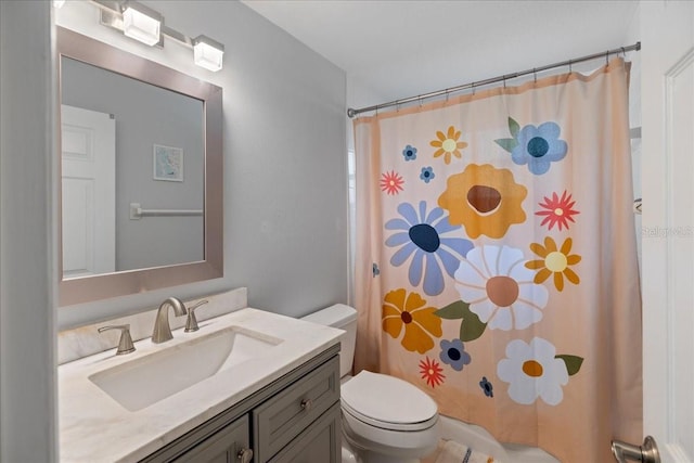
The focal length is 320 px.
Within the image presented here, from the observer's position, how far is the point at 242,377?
88 cm

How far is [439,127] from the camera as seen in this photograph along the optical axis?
1894mm

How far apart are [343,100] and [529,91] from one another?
113cm

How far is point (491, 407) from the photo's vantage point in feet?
5.78

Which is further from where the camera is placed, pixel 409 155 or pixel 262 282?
pixel 409 155

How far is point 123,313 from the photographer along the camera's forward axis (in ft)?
3.68

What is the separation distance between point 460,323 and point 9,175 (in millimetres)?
1937

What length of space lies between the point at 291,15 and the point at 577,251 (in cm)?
181

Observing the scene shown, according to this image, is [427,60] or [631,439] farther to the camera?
[427,60]

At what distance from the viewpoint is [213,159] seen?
138cm

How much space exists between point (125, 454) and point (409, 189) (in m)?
1.75

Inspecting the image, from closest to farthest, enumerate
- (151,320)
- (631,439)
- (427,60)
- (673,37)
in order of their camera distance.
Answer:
(673,37)
(151,320)
(631,439)
(427,60)

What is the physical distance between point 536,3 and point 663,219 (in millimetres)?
1462

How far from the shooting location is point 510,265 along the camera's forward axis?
1.71 m

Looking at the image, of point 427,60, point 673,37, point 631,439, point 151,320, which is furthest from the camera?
point 427,60

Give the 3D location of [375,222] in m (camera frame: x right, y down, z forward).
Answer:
(0.19, -0.06, 2.12)

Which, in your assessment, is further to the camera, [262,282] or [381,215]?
[381,215]

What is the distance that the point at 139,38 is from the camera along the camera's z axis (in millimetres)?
1119

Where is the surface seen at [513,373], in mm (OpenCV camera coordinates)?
(878, 749, 1709)

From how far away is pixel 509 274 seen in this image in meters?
1.71

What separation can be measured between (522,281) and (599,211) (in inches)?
18.5

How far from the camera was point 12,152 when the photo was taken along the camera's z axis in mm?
233

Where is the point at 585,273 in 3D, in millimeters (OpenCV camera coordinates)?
(1120, 199, 1524)
